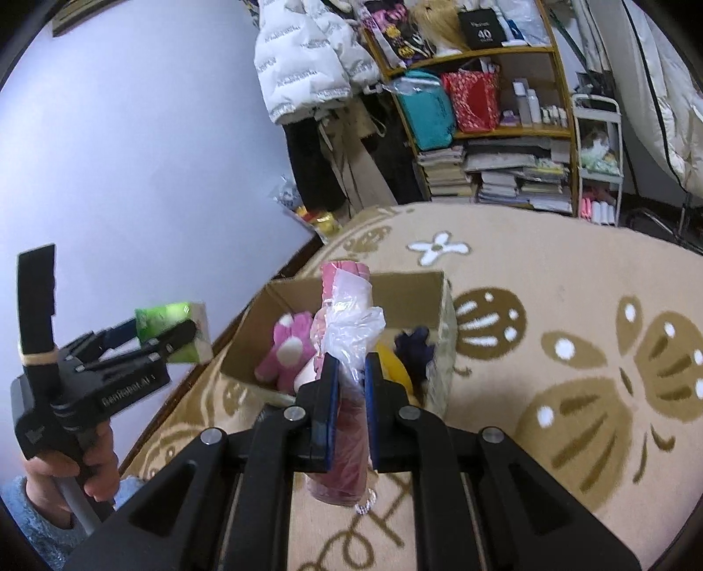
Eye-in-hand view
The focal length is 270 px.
**Question:** Which is closer to where the photo was taken from, the dark blue plush at (415, 347) or the box at (409, 290)?
**Answer:** dark blue plush

**Question:** Give me the range from the camera to the pink flower plush at (288, 347). Report lengths in meters.
**Answer:** 0.35

**Question:** Which one is farther, camera-wise: the point at (186, 273) or the beige flower-patterned rug at (549, 308)?
**Answer:** point at (186, 273)

**Question:** Work out how far the point at (191, 266) is from the camera's viewpoint. Report lengths in meters.
**Answer:** 1.04

